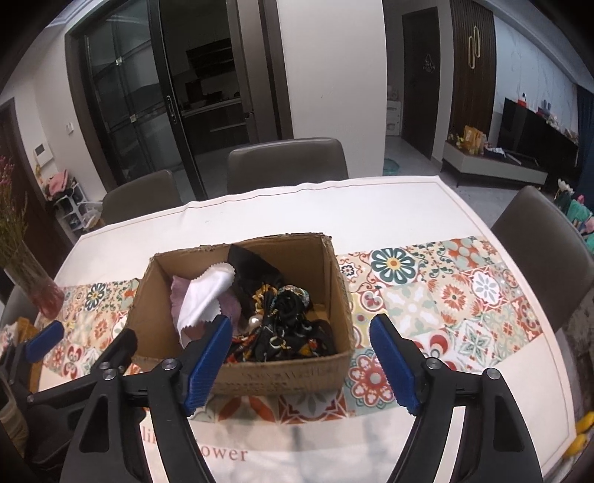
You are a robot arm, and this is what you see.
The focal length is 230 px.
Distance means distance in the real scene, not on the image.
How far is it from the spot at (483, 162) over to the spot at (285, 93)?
208.9 centimeters
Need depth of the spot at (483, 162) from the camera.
167.4 centimeters
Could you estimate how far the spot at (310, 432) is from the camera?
23.5 centimeters
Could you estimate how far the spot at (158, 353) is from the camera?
23.5 centimeters
